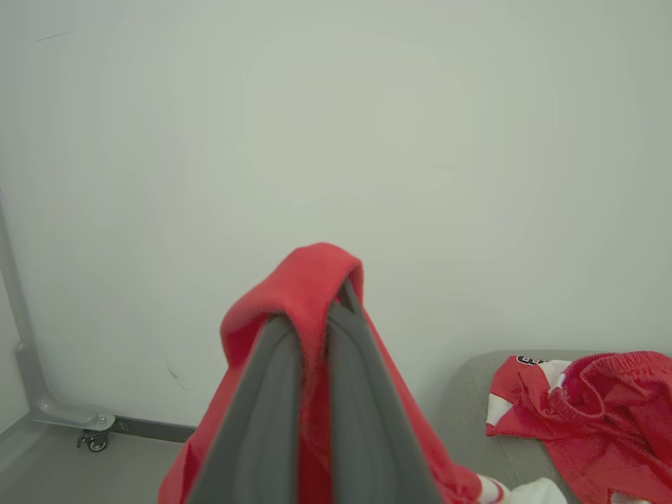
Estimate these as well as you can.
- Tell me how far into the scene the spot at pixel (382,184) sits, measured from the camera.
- About 536 mm
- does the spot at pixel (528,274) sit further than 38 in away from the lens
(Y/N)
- N
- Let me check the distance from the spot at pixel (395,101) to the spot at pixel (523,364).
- About 378 mm
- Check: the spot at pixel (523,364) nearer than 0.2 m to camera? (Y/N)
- N
